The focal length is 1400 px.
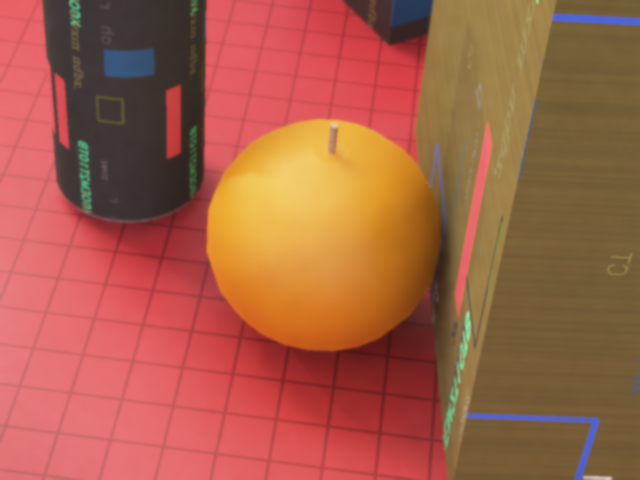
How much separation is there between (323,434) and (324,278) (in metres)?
0.052

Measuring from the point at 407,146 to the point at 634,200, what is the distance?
0.206m

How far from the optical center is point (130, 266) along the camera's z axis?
0.477 meters

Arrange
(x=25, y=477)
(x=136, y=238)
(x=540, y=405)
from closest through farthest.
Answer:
(x=540, y=405) < (x=25, y=477) < (x=136, y=238)

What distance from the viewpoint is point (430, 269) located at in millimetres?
432

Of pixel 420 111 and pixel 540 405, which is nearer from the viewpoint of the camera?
pixel 540 405

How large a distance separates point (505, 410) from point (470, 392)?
0.46 inches

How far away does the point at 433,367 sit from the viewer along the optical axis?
453 millimetres

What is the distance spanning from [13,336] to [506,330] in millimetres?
170

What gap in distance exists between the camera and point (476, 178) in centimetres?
39.0

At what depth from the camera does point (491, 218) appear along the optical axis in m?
0.363

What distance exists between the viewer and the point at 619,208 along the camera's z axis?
0.336m

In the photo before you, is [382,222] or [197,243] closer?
[382,222]

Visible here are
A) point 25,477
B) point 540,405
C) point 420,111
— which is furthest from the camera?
point 420,111

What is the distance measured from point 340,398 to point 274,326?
3.4cm

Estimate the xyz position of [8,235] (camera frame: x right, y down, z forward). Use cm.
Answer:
(-10.7, -0.2, 48.4)

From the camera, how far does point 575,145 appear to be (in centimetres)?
32.3

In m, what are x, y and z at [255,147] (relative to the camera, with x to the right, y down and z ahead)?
(-0.020, -0.028, 0.432)

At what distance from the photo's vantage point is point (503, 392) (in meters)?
0.382

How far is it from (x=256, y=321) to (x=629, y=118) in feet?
0.502

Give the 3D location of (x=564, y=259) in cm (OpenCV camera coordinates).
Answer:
(6.1, 0.5, 34.8)

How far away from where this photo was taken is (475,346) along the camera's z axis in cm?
38.0
